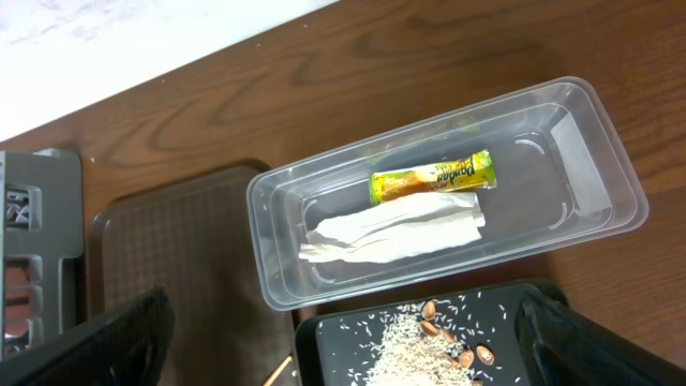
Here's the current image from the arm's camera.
(1) distance from the white napkin at x=391, y=232 to the yellow-green wrapper at x=431, y=176 in meters? Answer in JSON.
Solution: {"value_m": 0.072}
(2) Tell me how far into the scene the white napkin at x=391, y=232 sits, measured from the camera. Report lengths in meters. Answer in JSON.
Solution: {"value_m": 0.368}
(3) Which object lies further away from the lens, pixel x=29, y=176 or the yellow-green wrapper at x=431, y=176? Answer in JSON.
Solution: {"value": "pixel x=29, y=176"}
